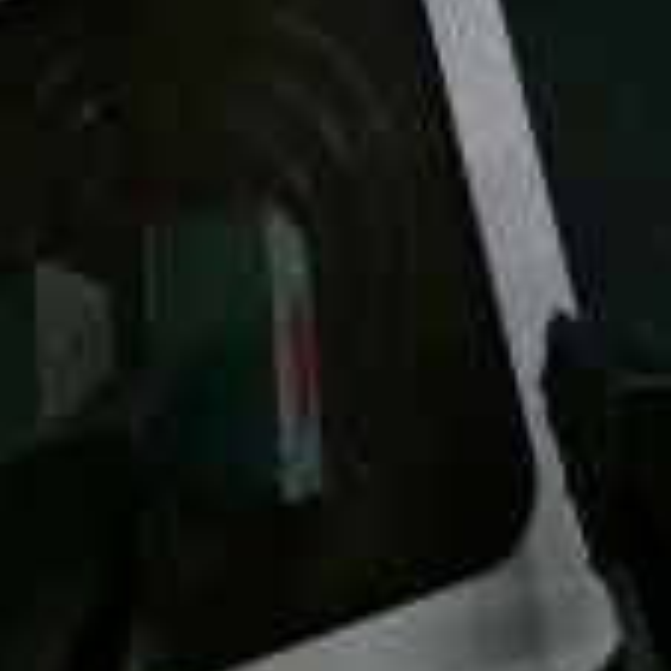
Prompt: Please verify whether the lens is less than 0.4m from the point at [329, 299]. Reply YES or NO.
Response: YES.

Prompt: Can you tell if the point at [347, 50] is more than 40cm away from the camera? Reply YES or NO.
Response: NO.

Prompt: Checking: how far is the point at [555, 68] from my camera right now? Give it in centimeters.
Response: About 21.9cm.

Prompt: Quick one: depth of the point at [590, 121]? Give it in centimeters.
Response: About 21.8cm.

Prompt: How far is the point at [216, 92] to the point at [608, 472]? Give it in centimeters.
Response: About 10.7cm.

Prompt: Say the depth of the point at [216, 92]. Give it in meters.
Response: About 0.196m.

